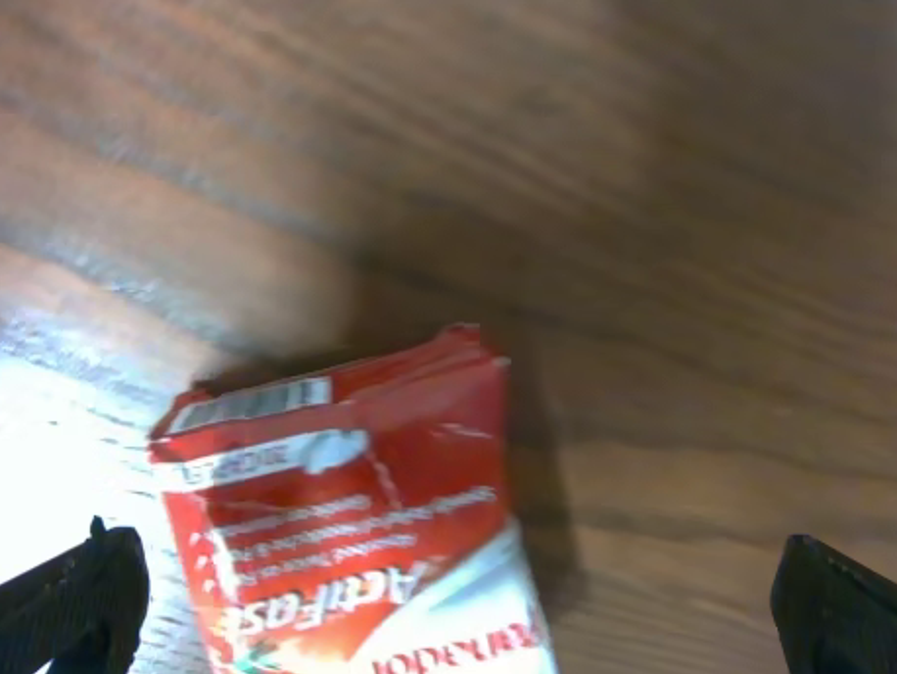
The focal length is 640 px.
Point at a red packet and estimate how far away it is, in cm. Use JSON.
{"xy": [367, 529], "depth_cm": 12.0}
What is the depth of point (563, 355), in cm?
16.0
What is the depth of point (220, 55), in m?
0.135
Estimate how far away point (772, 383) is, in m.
0.172
